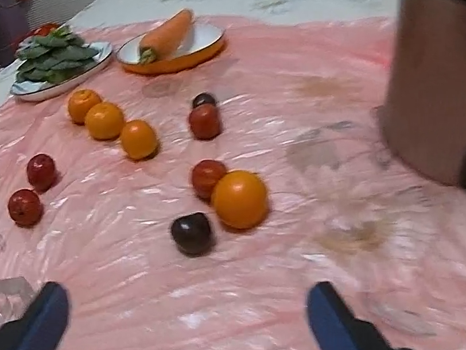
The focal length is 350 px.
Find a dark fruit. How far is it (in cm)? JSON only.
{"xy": [193, 235], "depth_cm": 23.2}
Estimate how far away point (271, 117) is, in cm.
33.9
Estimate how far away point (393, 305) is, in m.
0.17
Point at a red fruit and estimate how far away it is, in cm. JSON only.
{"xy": [40, 170], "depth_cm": 32.5}
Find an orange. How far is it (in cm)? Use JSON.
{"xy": [241, 193], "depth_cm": 23.7}
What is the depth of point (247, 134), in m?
0.33
